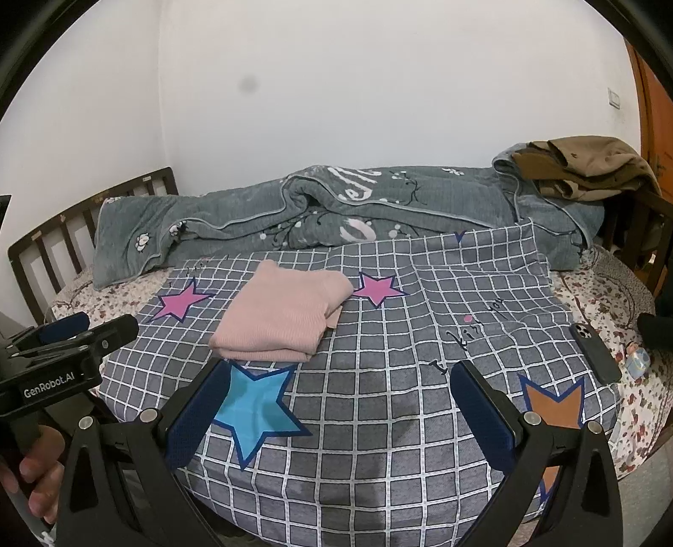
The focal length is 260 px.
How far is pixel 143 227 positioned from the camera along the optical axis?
2.501 ft

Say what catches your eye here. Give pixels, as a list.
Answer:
- phone (594,351)

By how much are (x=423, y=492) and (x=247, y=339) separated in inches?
12.43

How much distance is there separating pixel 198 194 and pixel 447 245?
1198mm

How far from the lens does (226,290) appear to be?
588mm

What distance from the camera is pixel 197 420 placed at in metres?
0.075

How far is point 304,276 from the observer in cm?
51.2

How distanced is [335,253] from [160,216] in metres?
0.696

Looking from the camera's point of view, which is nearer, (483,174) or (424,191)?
(424,191)

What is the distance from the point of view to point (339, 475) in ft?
0.776

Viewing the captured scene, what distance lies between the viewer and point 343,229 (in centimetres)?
67.6

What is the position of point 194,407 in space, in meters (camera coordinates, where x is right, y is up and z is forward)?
(-0.052, -0.047, 0.075)

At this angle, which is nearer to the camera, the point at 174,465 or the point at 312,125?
the point at 174,465

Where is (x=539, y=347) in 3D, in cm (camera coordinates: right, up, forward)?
(31.6, -11.1, 30.5)

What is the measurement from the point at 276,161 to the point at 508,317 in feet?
3.356

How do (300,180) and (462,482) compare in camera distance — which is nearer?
(462,482)

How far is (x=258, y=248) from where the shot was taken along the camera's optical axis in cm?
71.4

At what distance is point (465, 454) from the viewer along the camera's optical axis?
0.730ft
